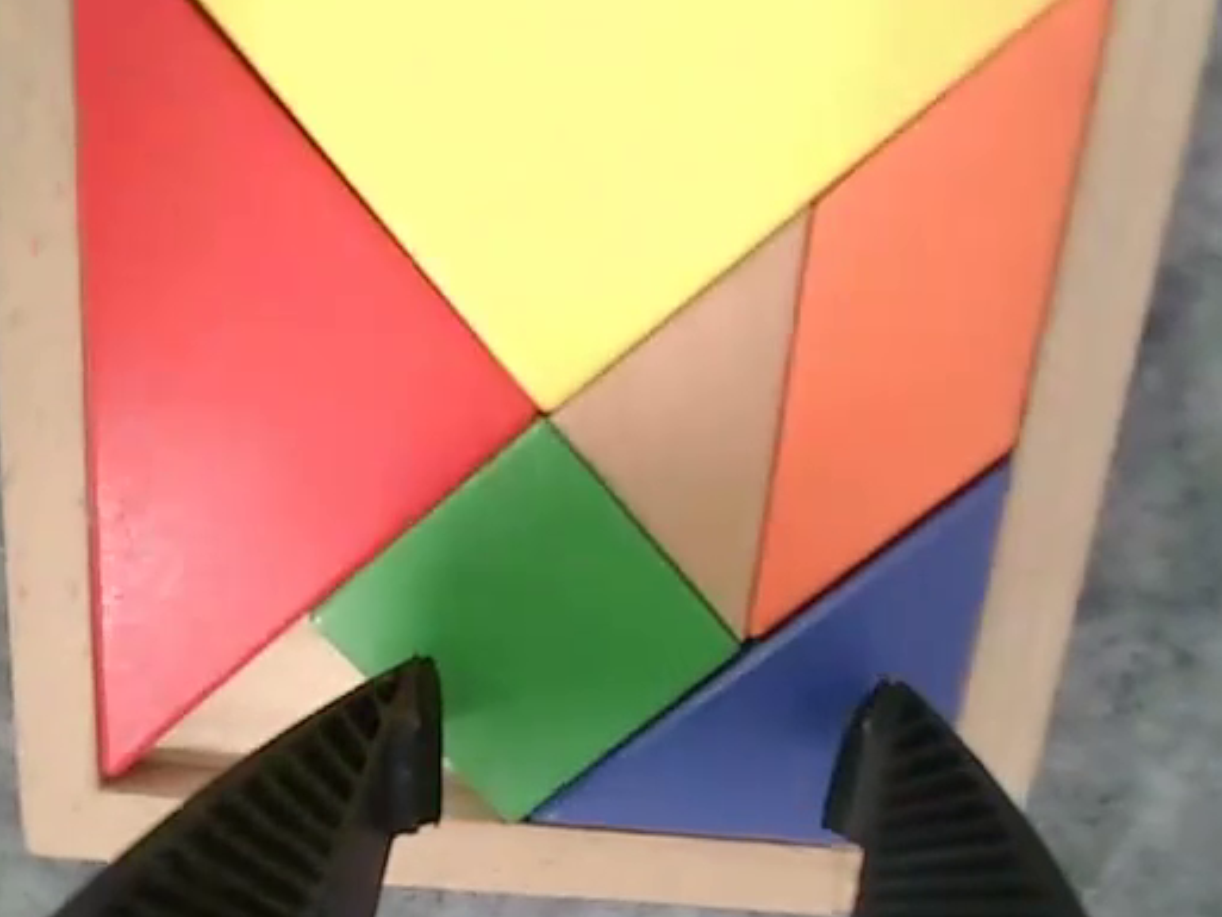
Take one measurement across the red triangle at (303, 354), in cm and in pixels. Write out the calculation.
Physical span ≈ 4.3 cm
Edges: (86, 363), (481, 347)
Span in the image = √((481 - 86)² + (363 - 347)²) = 395 px
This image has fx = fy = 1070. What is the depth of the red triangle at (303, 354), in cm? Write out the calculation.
Distance from the camera = focal length × physical span / span in the image = 1070 × 4.3 / 395 = 11.6 cm
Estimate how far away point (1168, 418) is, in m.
0.125
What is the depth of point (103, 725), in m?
0.129
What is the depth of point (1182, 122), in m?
0.108
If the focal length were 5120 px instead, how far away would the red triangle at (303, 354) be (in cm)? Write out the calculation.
Distance from the camera = focal length × physical span / span in the image = 5120 × 4.3 / 395 = 55.7 cm
